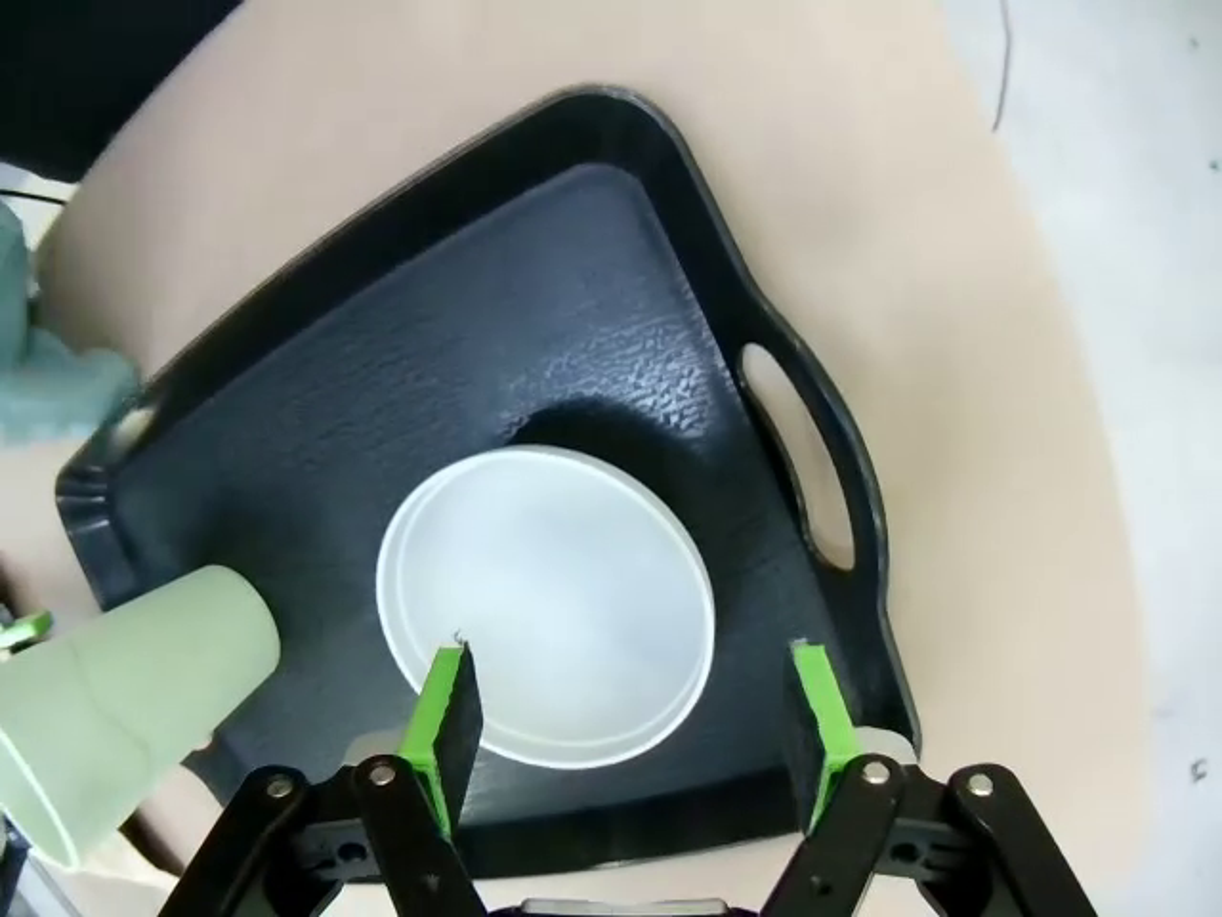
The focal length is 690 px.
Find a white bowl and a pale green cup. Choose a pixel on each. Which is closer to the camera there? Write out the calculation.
White bowl: pixel (543, 602), depth ≈ 25.6 cm
Pale green cup: pixel (125, 696), depth ≈ 21.2 cm
Compare the depths: 21.2 < 25.6
Closer to the camera: pale green cup
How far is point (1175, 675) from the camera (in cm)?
22.6
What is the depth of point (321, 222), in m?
0.255
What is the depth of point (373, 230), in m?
0.229
